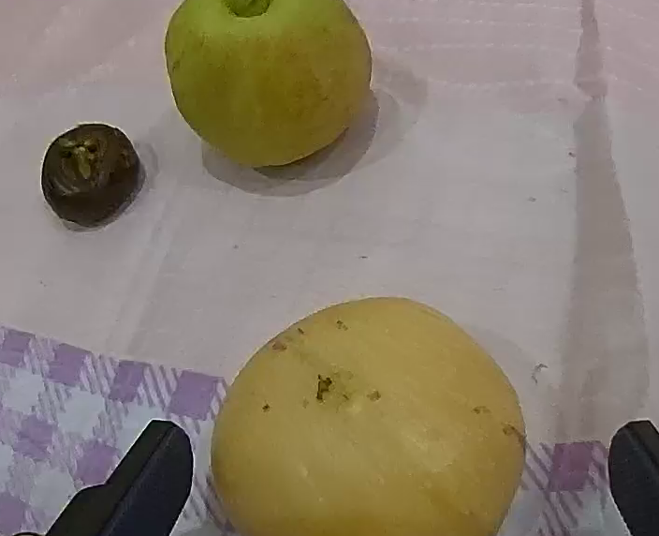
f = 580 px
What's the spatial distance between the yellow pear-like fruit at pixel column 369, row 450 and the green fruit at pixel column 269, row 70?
Approx. 10.6 cm.

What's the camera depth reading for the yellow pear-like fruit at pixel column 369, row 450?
Approx. 9.4 cm.

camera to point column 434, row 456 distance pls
Approx. 9.4 cm.

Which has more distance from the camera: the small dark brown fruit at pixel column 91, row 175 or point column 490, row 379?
The small dark brown fruit at pixel column 91, row 175.

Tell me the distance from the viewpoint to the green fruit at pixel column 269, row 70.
Approx. 15.3 cm.

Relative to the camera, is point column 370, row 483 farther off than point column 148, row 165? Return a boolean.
False

